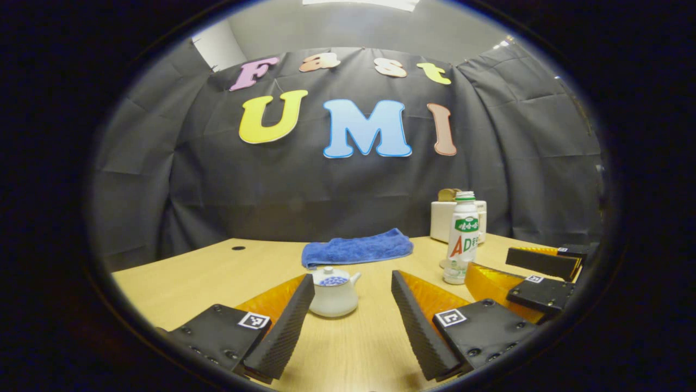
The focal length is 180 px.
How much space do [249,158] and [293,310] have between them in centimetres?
77.7

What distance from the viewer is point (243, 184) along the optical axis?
67.2 cm

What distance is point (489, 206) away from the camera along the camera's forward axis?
67.2cm

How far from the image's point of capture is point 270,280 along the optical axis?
1.142ft

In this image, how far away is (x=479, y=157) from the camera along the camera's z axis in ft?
2.298

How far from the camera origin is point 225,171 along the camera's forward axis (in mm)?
658

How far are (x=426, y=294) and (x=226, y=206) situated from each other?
2.841ft

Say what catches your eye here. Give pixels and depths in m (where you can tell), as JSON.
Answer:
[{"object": "counter", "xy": [190, 272]}, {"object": "towel", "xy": [356, 247], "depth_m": 0.523}, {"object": "teapot", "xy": [333, 292], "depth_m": 0.218}]

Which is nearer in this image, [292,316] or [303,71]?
[292,316]

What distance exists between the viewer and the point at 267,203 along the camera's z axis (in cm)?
68.8

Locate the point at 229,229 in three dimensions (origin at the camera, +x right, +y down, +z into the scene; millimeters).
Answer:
(-594, 162, 687)

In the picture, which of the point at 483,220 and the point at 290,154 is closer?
the point at 483,220

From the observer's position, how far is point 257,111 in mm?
657

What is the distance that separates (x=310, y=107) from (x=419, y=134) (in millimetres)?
515

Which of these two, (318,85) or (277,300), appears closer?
(277,300)

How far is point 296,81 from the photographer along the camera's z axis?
0.674 m

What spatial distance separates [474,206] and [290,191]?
644 millimetres

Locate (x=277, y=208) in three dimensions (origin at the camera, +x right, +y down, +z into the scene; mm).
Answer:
(-318, 39, 693)
